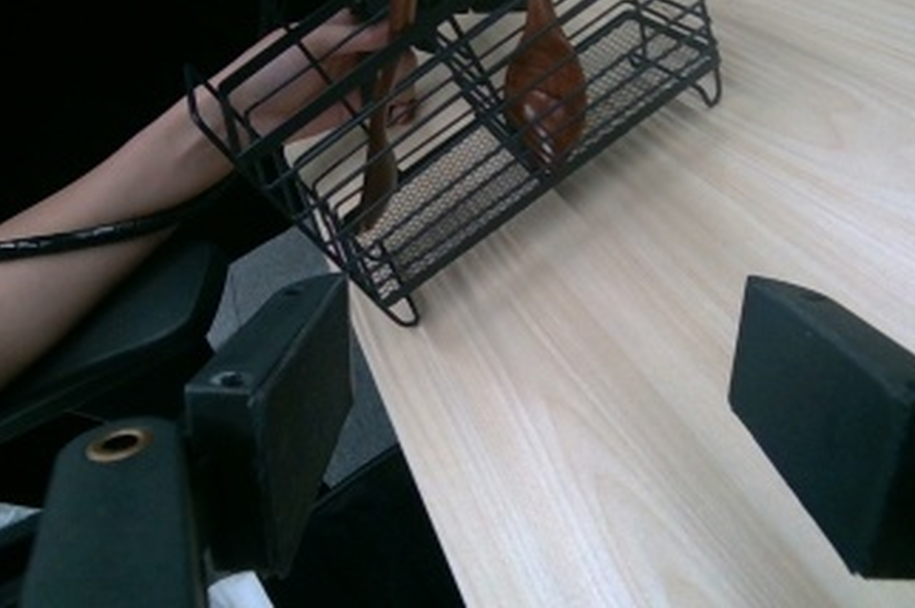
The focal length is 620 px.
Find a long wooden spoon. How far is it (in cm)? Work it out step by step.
Position in the image: (544, 78)
Opposite edges: (512, 58), (578, 58)
Size in pixels = 578 - 512 = 66 px
Actual size ≈ 3.2 cm
Distance = focal length · actual size / size in pixels = 620 · 3.2 / 66 = 30.1 cm
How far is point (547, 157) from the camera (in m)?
0.288
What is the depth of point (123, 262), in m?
0.393
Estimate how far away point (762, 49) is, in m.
0.322
